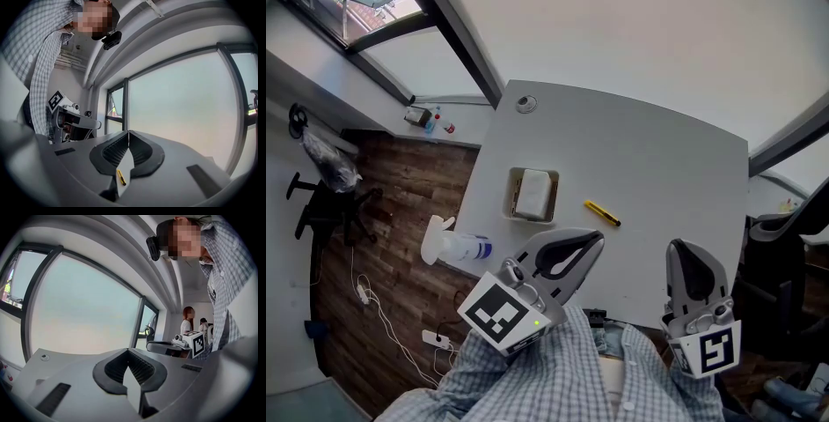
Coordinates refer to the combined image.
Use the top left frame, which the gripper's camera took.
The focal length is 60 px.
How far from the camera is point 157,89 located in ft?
2.549

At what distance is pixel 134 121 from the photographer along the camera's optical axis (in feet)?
3.297

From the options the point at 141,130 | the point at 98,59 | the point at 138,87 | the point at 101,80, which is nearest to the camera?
the point at 141,130

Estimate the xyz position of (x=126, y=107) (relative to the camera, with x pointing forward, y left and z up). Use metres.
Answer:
(1.118, 0.052, -0.099)

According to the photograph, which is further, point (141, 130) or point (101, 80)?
point (101, 80)

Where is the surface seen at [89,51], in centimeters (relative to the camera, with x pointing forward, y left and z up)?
(151.7, 142.2, 178.6)

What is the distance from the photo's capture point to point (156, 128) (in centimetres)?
72.1

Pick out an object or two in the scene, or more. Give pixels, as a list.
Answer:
- box cutter (120, 177)

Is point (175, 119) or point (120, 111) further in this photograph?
point (120, 111)

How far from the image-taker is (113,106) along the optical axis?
5.455ft

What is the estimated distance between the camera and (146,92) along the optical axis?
91.1cm

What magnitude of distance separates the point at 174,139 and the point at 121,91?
1280 mm

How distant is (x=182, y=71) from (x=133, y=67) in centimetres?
66.8

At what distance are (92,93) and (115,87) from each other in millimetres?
1057

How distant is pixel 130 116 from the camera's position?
1.100m

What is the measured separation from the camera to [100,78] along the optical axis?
1.549 m

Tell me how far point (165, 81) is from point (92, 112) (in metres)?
2.138

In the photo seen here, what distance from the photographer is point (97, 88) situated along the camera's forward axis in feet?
6.019
